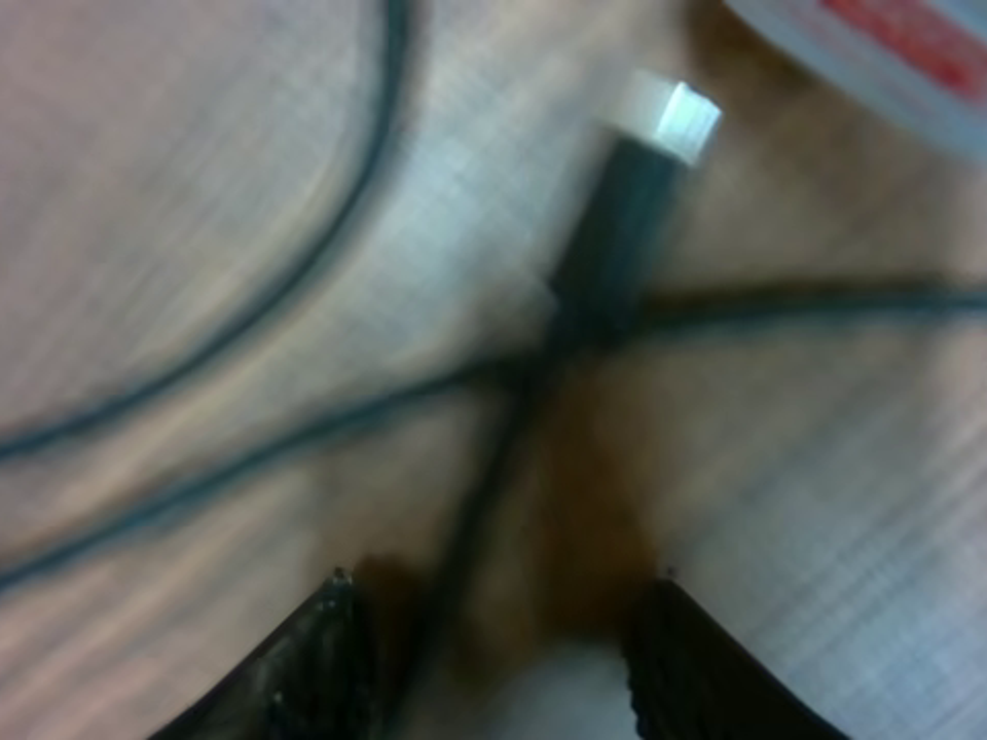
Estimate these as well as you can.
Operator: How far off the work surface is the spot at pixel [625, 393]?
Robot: 0 cm
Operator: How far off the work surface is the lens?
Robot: 10 cm
